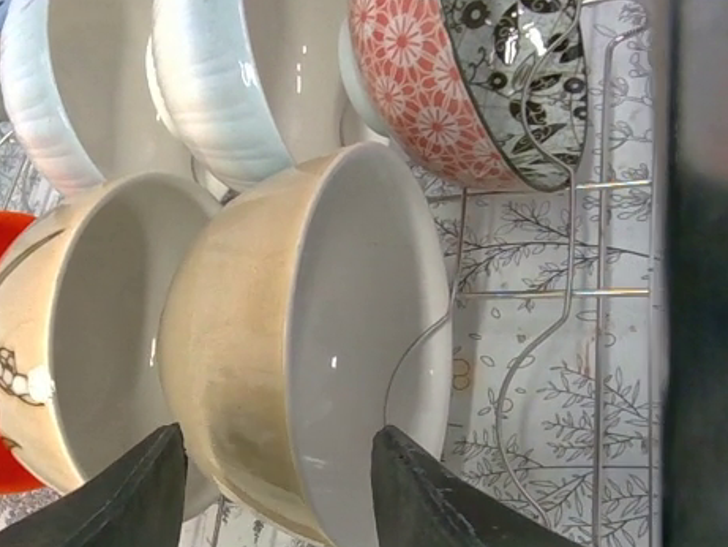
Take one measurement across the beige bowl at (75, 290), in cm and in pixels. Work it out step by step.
Physical span ≈ 9.0 cm
Opposite edges: (50, 486), (114, 182)
Span in the image = √((114 - 50)² + (486 - 182)²) = 311 px
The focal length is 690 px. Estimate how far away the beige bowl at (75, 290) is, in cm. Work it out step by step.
Depth = focal length · physical span / span in the image = 690 · 9.0 / 311 = 20.0 cm
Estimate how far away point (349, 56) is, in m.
0.231
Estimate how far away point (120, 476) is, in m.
0.112
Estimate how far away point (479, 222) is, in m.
0.300
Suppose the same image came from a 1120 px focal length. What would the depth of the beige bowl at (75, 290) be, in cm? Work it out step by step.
Depth = focal length · physical span / span in the image = 1120 · 9.0 / 311 = 32.4 cm
